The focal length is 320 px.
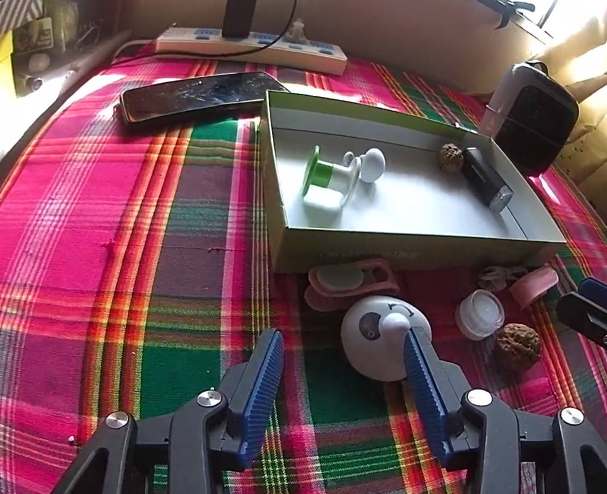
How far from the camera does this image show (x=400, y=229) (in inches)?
8.38

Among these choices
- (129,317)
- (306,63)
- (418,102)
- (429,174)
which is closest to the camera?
(129,317)

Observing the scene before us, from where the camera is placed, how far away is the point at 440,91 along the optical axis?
482mm

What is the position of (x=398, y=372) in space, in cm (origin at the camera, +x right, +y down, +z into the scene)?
(4.3, 5.9, 13.8)

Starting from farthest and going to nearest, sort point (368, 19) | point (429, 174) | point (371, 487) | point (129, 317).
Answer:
point (368, 19)
point (429, 174)
point (129, 317)
point (371, 487)

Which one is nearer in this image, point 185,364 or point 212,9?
point 185,364

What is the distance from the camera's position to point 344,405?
13.3 centimetres

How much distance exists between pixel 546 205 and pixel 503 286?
210mm

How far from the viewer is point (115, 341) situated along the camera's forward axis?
0.417ft

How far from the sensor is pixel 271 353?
0.103 metres

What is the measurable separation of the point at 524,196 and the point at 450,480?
9.99 inches

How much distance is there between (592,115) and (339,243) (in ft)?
2.391

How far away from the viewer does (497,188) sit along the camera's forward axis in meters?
0.244

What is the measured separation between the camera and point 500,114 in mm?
293

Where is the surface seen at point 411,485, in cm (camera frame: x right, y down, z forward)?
(4.5, 10.8, 11.0)

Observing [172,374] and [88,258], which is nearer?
[172,374]

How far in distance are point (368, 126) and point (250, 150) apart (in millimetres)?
107

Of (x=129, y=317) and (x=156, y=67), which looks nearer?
(x=129, y=317)

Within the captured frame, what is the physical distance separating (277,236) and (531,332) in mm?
151

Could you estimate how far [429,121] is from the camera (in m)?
0.267

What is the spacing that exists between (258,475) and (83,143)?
25.1cm

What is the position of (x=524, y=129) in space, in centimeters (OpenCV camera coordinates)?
(25.0, -13.8, 29.1)

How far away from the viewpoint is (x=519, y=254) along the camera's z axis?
200 millimetres
